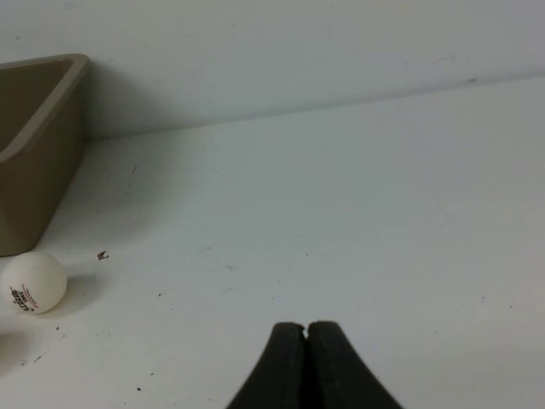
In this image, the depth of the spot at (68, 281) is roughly 410 mm.
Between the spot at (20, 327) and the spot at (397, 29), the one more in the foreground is the spot at (20, 327).
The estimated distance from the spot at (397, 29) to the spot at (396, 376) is 357 mm.
